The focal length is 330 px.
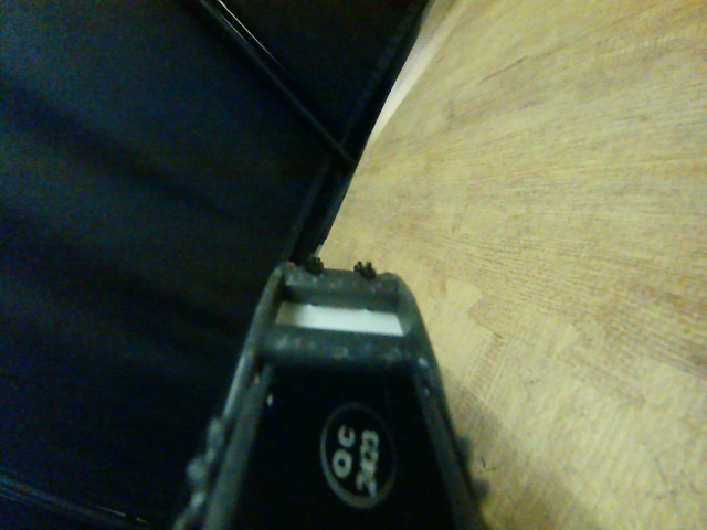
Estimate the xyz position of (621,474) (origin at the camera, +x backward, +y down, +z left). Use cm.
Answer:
(-10.8, 9.0, -11.3)

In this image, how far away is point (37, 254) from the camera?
0.46 m

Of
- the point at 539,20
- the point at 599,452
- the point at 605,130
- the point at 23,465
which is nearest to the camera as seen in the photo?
the point at 599,452

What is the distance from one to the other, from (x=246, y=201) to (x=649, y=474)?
22.57 inches

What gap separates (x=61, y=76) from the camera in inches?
18.49

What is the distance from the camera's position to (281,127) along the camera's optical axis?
600 mm

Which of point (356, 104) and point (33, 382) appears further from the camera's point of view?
point (356, 104)

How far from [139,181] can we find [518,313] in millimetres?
562

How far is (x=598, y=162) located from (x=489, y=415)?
0.16 metres

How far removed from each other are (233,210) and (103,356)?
315 mm

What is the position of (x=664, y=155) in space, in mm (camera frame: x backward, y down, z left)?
(-146, -44, -173)

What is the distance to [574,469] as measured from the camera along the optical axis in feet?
0.40

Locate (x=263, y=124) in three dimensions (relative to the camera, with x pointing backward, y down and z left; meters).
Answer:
(-0.588, -0.224, 0.125)

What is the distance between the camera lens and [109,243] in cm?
49.7

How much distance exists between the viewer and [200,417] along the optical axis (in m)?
0.54

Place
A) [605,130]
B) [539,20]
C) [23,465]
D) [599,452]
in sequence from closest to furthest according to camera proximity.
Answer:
[599,452], [605,130], [539,20], [23,465]

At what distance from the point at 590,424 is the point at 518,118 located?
9.18 inches

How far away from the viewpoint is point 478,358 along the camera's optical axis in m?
0.19

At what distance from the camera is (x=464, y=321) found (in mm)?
213

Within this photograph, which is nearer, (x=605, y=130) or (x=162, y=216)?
(x=605, y=130)

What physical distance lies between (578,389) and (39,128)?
2.275 ft

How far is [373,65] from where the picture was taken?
2.037 feet

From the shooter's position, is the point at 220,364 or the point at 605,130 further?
the point at 220,364
